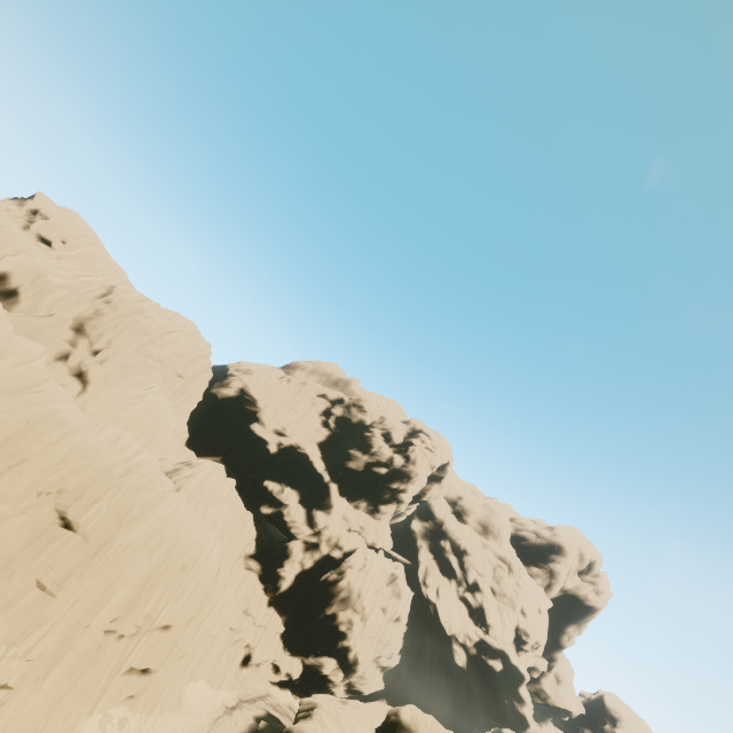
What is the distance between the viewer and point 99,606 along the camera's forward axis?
797 inches

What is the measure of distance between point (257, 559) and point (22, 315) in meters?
34.4

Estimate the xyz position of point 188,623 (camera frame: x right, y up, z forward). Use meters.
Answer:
(-13.42, -19.38, 27.62)

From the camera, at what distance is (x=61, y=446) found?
20.6 meters

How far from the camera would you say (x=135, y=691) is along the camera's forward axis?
24.4m

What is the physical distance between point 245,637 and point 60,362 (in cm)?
3152

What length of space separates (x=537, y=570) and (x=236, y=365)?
74.6 m

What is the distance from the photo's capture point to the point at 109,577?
817 inches

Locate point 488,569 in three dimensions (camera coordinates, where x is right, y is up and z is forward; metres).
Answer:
(21.51, -35.85, 64.62)

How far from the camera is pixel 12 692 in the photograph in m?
15.6

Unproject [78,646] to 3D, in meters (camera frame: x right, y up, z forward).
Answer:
(-16.44, -15.99, 20.92)

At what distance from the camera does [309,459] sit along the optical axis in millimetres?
52719

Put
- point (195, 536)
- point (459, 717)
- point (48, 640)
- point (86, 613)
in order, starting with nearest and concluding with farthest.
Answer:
point (48, 640) → point (86, 613) → point (195, 536) → point (459, 717)

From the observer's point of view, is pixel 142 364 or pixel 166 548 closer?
pixel 166 548

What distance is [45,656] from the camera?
56.9ft

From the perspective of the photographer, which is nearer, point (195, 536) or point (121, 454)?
point (121, 454)

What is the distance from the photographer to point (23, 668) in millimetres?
16250

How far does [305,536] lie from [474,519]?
44.1m

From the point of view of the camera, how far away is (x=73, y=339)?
3366cm

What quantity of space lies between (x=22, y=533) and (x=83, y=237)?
37793 millimetres

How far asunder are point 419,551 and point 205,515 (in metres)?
42.6

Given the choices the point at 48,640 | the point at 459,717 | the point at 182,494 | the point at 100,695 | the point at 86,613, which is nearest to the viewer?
the point at 48,640

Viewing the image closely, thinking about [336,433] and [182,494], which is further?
[336,433]
